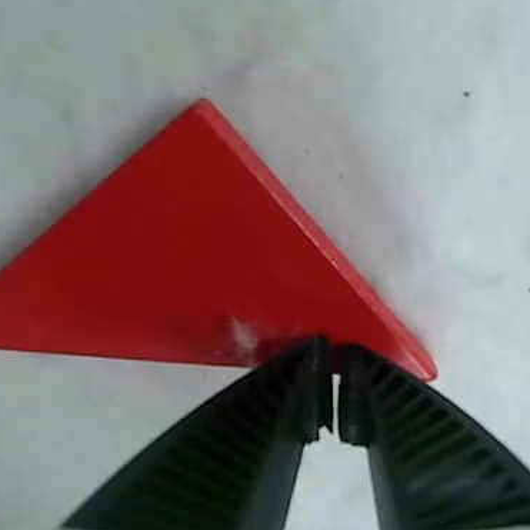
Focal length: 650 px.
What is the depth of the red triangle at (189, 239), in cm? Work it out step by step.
Physical size ≈ 4.8 cm
Endpoints: (181, 361), (200, 101)
Size in pixels = √((200 − 181)² + (361 − 101)²) = 261 px
Depth = focal length × physical size ÷ size in pixels = 650 × 4.8 ÷ 261 = 12.0 cm
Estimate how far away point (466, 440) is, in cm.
9.6
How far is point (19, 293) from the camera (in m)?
0.12
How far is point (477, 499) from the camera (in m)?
0.09
